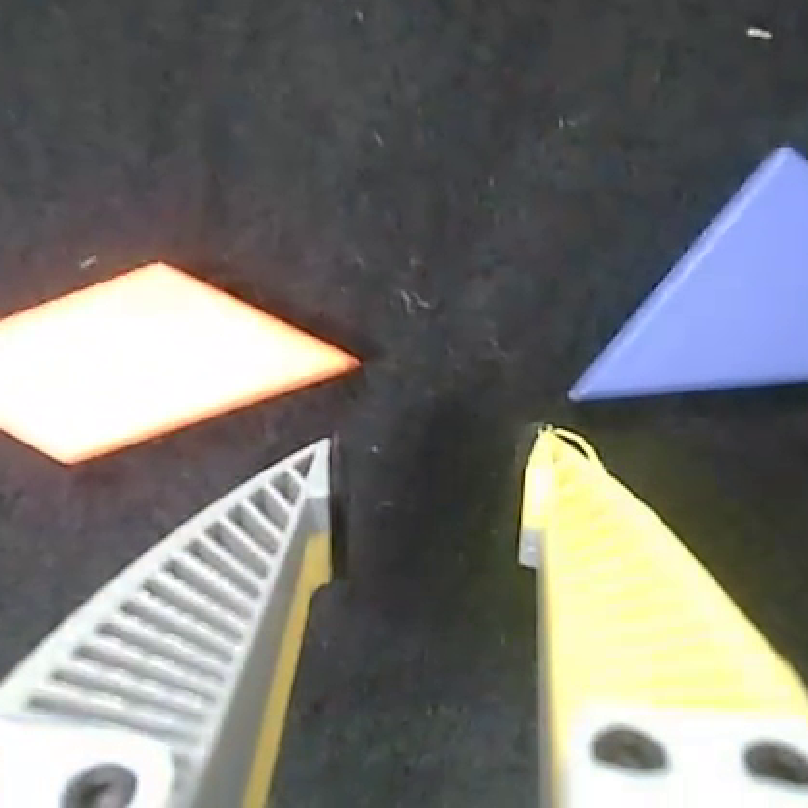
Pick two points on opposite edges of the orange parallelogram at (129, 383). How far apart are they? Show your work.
Real size ≈ 2.8 cm
Edge pixels: (97, 285), (148, 438)
Size in the image = √((148 - 97)² + (438 - 285)²) = 161 px
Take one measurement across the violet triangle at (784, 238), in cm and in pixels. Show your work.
Real size ≈ 3.4 cm
Edge pixels: (777, 149), (797, 382)
Size in the image = √((797 - 777)² + (382 - 149)²) = 234 px
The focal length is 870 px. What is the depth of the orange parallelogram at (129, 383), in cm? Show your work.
Depth = focal length × real size / size in the image = 870 × 2.8 / 161 = 15.1 cm
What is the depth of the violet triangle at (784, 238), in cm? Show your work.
Depth = focal length × real size / size in the image = 870 × 3.4 / 234 = 12.6 cm
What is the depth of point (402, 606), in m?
0.147
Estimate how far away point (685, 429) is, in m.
0.139
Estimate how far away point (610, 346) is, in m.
0.136
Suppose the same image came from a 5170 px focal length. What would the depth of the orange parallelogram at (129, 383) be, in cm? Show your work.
Depth = focal length × real size / size in the image = 5170 × 2.8 / 161 = 89.9 cm
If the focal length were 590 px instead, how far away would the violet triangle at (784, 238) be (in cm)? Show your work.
Depth = focal length × real size / size in the image = 590 × 3.4 / 234 = 8.6 cm
